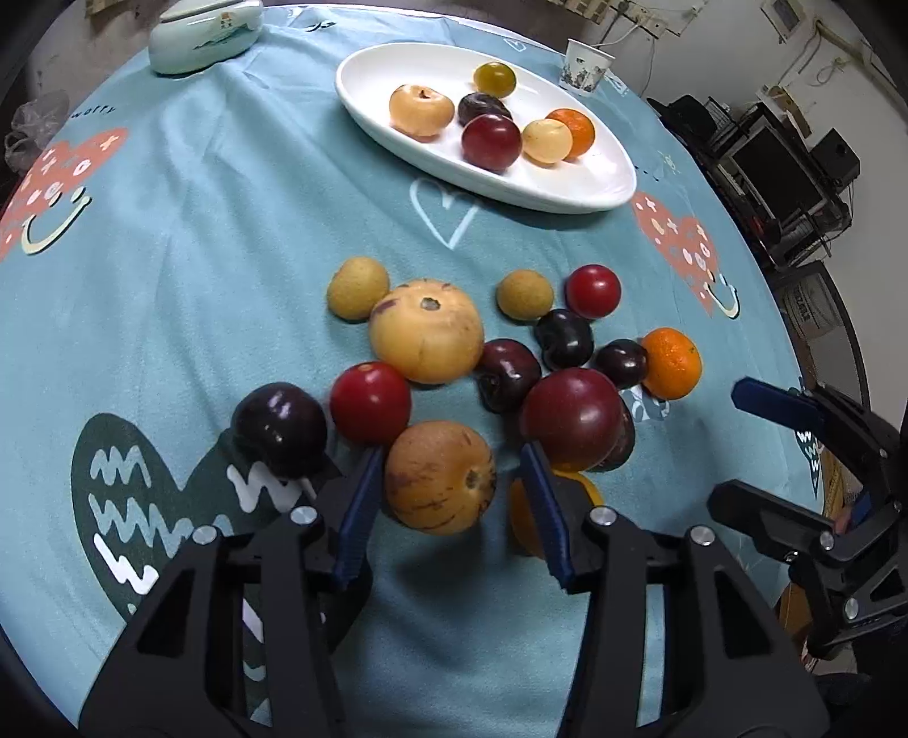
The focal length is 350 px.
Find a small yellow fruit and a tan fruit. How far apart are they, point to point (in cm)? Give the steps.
Small yellow fruit: pixel (361, 282), depth ~ 13.4 cm
Tan fruit: pixel (440, 470), depth ~ 10.4 cm
Offset in the image plane ~ 7.2 cm
Depth offset = 13.4 - 10.4 = 3.0 cm
Straight-line distance = sqrt(offset in the image plane**2 + depth offset**2) = sqrt(7.2**2 + 3.0**2) = 7.8 cm
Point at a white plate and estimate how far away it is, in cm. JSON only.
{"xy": [600, 180], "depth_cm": 24.5}
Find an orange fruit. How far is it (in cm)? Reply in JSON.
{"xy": [676, 365], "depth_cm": 16.7}
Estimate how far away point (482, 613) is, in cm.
11.4
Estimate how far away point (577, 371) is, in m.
0.122
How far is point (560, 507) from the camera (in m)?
0.081
